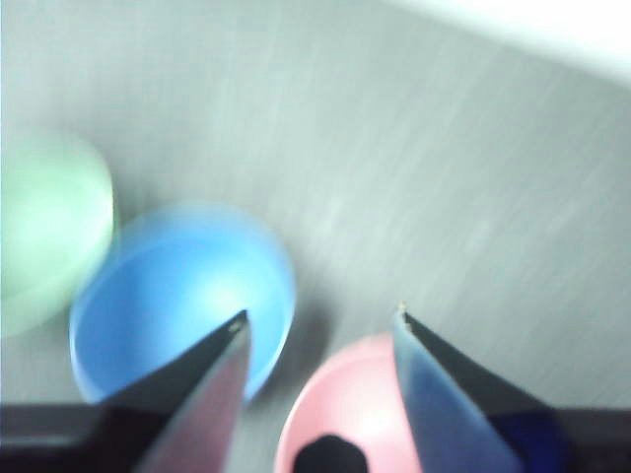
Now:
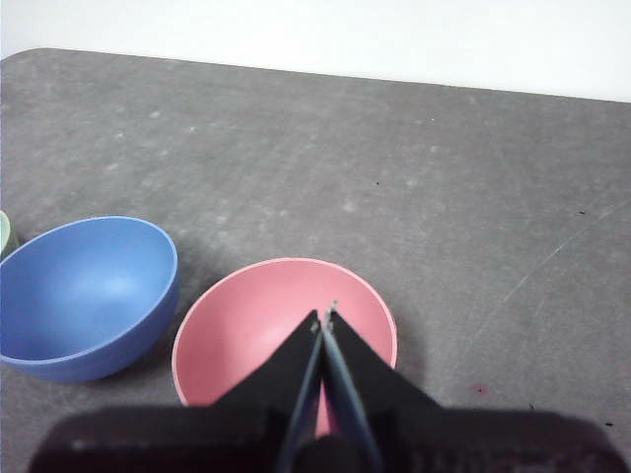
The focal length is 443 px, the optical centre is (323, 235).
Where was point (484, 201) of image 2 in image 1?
out of view
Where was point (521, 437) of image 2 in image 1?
on the gripper
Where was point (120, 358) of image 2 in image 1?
hidden
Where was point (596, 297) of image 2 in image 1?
out of view
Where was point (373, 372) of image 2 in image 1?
on the gripper
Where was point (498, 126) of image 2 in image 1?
out of view
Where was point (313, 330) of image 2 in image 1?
on the gripper
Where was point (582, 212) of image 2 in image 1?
out of view
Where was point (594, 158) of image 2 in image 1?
out of view
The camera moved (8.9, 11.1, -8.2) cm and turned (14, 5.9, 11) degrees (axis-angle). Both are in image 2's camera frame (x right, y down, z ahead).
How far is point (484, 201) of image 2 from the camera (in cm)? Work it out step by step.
Same point in image 1: out of view, so can't triangulate
Depth: about 51.0 cm
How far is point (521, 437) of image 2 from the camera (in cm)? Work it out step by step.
Same point in image 1: it moves with the camera, so can't triangulate
Depth: about 5.4 cm
